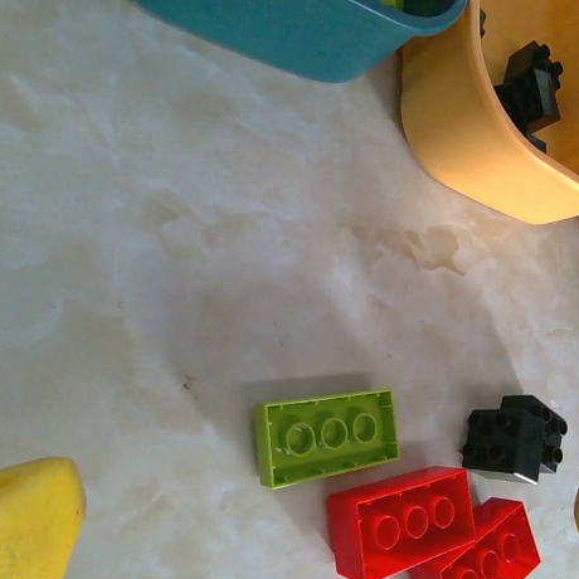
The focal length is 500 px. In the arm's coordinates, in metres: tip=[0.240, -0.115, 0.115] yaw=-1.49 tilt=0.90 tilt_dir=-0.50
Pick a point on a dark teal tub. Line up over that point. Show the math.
Dark teal tub: at (326, 40)
Spot straight below the gripper: (163, 461)
Error right in the picture ≈ 0.039 m
Error up in the picture ≈ 0.168 m
Picture right, in the arm's axes = (cos(yaw), sin(yaw)) = (cos(-1.49), sin(-1.49)) = (0.081, -0.997)
Picture up, in the arm's axes = (-sin(yaw), cos(yaw)) = (0.997, 0.081)
Move = error right · picture right + error up · picture up = 0.039 · (0.081, -0.997) + 0.168 · (0.997, 0.081) = (0.171, -0.025) m
Goal = tip + move = (0.240, -0.115) + (0.171, -0.025) = (0.411, -0.140) m
Length of the move = √(0.171² + (-0.025)²) = 0.173 m
Lined up to begin with (within 0.02 m)? 0.173 ≥ 0.02, so no
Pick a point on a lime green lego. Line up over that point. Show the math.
Lime green lego: at (310, 439)
Spot straight below the gripper: (163, 461)
Error right in the picture ≈ 0.052 m
Error up in the picture ≈ 0.008 m
Picture right, in the arm's axes = (cos(yaw), sin(yaw)) = (cos(-1.49), sin(-1.49)) = (0.081, -0.997)
Picture up, in the arm's axes = (-sin(yaw), cos(yaw)) = (0.997, 0.081)
Move = error right · picture right + error up · picture up = 0.052 · (0.081, -0.997) + 0.008 · (0.997, 0.081) = (0.012, -0.051) m
Goal = tip + move = (0.240, -0.115) + (0.012, -0.051) = (0.252, -0.166) m
Length of the move = √(0.012² + (-0.051)²) = 0.052 m
Lined up to begin with (within 0.02 m)? 0.052 ≥ 0.02, so no
